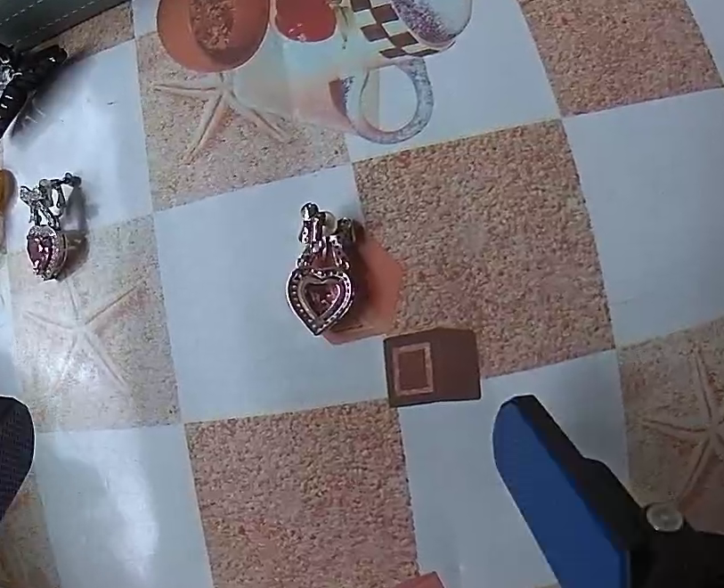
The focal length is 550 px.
Determine whether the spot at (682, 170) is located at a distance greater than 9 inches from the camera. Reply YES or NO.
Answer:
NO
How far off is the spot at (682, 170) from the spot at (658, 543) in inches?
Answer:
Best guess: 4 inches.
Using depth, how far is the spot at (570, 296) from the spot at (468, 27) in inches?
Answer:
It comes to 3 inches.
Length of the straight line joining the spot at (268, 200) and the spot at (652, 229) in inches?
Answer:
My estimate is 4 inches.
Does the camera see the spot at (570, 296) from a shorter distance than the spot at (658, 543)? Reply YES or NO.
Answer:
NO
What's the depth of the spot at (199, 96) in this frame in inches?
Answer:
I'd say 6 inches.
